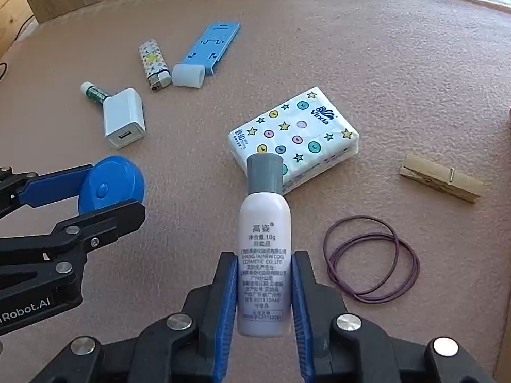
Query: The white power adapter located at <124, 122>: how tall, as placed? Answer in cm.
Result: Around 2.3 centimetres
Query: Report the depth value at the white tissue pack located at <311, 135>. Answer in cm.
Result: Around 20.0 centimetres
